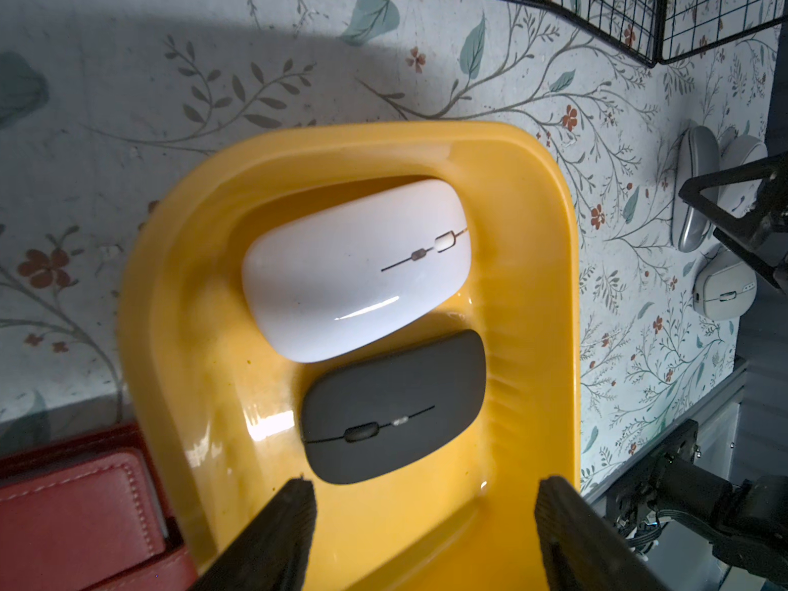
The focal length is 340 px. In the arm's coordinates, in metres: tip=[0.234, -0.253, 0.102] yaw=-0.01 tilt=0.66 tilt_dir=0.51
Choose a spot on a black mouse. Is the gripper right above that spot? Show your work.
Black mouse: at (386, 408)
Going straight down, the gripper lands at: (339, 405)
Gap right in the image ≈ 0.021 m
Gap up in the image ≈ -0.005 m
Image right, in the arm's axes = (cos(yaw), sin(yaw)) = (cos(-0.01), sin(-0.01)) = (1.000, -0.010)
Image up, in the arm's axes = (-sin(yaw), cos(yaw)) = (0.010, 1.000)
Move = gap right * image right + gap up * image up = 0.021 * (1.000, -0.010) + (-0.005) * (0.010, 1.000) = (0.021, -0.005) m
New position = tip + move = (0.234, -0.253) + (0.021, -0.005) = (0.255, -0.258) m
Length of the move = sqrt(0.021^2 + (-0.005)^2) = 0.022 m
Lined up (within 0.02 m)? 0.022 >= 0.02, so no
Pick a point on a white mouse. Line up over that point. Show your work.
White mouse: at (345, 273)
Going straight down, the gripper lands at: (339, 405)
Gap right in the image ≈ 0.003 m
Gap up in the image ≈ 0.054 m
Image right, in the arm's axes = (cos(yaw), sin(yaw)) = (cos(-0.01), sin(-0.01)) = (1.000, -0.010)
Image up, in the arm's axes = (-sin(yaw), cos(yaw)) = (0.010, 1.000)
Move = gap right * image right + gap up * image up = 0.003 * (1.000, -0.010) + 0.054 * (0.010, 1.000) = (0.004, 0.054) m
New position = tip + move = (0.234, -0.253) + (0.004, 0.054) = (0.238, -0.199) m
Length of the move = sqrt(0.004^2 + 0.054^2) = 0.054 m
Lined up before the move (within 0.02 m)? 0.054 >= 0.02, so no
